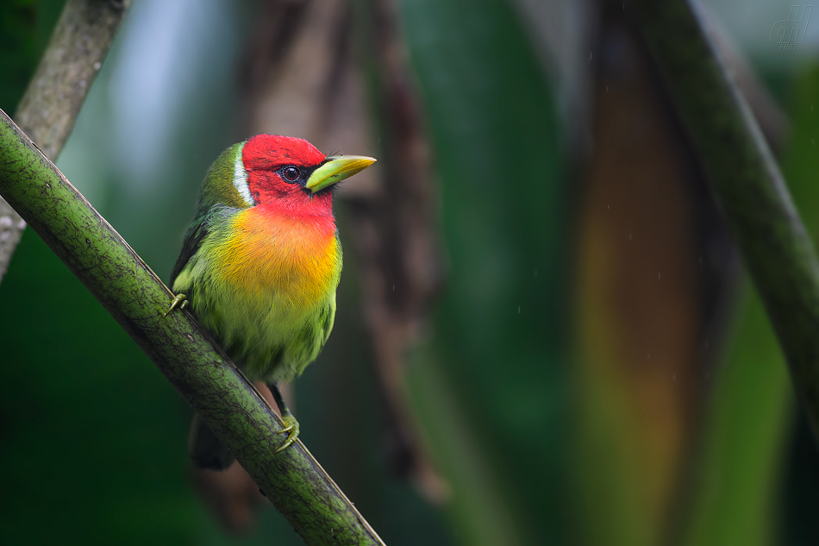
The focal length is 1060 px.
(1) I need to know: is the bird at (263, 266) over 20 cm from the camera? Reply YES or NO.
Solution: YES
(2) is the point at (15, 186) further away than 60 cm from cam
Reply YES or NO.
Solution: NO
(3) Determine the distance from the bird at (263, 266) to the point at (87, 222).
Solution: 9.0 cm
